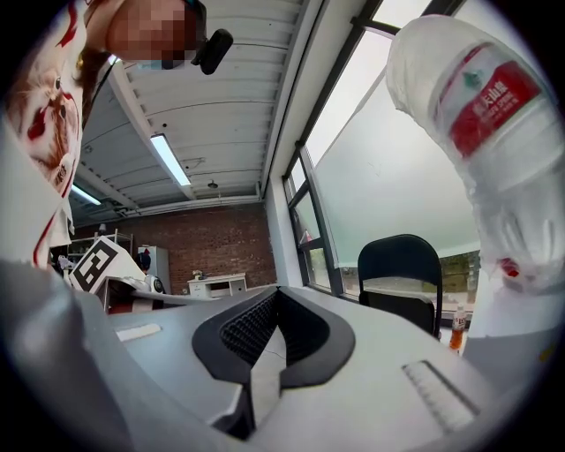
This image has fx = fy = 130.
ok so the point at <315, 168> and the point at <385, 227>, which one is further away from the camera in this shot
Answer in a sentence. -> The point at <315, 168> is further.
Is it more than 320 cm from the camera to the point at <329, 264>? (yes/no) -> no
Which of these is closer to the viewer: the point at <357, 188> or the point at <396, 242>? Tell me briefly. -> Going with the point at <396, 242>.
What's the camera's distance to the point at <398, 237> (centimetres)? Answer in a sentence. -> The camera is 43.5 cm from the point at <398, 237>.
